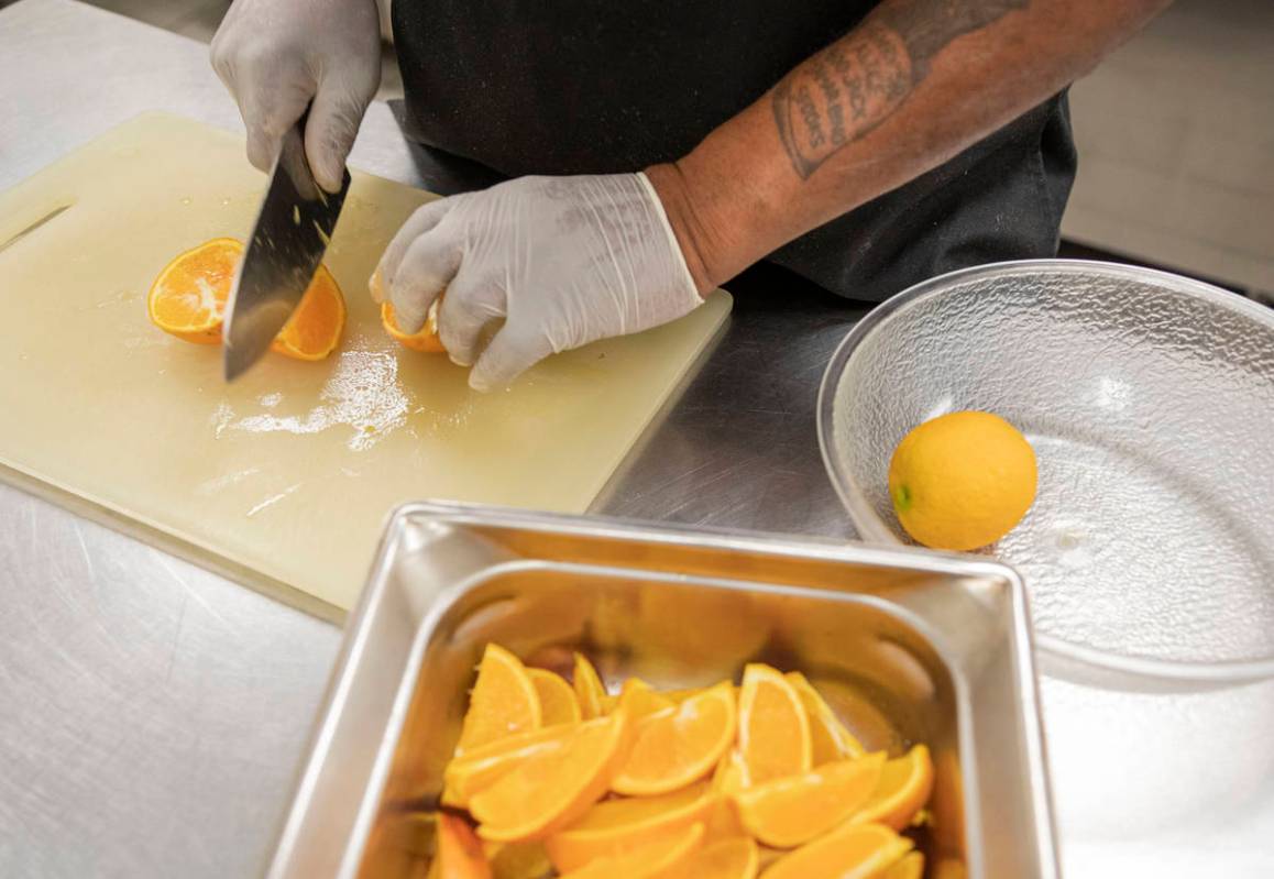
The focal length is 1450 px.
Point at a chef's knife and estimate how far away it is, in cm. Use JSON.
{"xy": [278, 254], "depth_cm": 75.1}
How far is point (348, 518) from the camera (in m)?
0.74
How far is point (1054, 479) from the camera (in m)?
0.74
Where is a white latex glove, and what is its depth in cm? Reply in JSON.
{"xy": [537, 271], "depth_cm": 76.3}
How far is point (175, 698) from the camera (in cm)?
67.4
